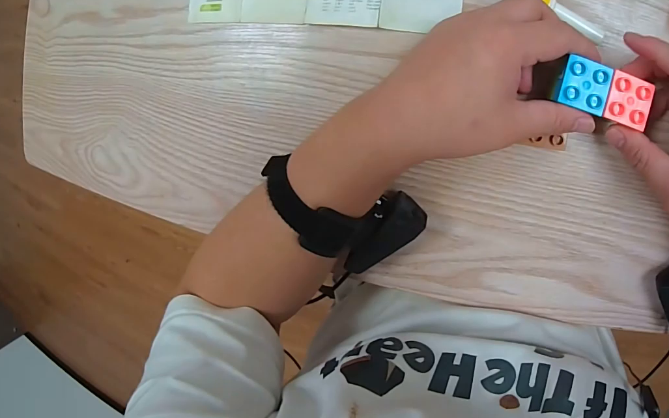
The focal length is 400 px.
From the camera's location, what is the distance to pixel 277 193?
0.26 metres

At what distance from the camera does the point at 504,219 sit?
0.942ft

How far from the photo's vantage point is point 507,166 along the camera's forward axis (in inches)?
10.77

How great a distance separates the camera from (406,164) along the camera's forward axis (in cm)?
22.0

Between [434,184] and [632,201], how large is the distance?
162 mm

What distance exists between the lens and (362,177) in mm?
228

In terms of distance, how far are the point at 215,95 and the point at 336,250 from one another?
0.17m

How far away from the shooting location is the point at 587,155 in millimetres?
249

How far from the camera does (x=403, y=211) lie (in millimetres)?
269

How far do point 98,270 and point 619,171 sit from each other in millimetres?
1945

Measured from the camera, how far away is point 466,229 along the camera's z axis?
0.30 meters

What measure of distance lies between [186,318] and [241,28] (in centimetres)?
23.3

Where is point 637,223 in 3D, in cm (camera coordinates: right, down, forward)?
(23.8, 1.8, 25.2)

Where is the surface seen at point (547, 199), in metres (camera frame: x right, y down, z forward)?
(0.159, -0.004, 0.271)

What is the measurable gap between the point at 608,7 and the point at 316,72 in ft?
0.75

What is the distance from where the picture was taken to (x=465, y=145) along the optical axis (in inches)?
8.19

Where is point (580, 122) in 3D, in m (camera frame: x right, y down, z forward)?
(0.151, -0.050, 0.209)

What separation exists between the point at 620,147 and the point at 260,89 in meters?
0.27
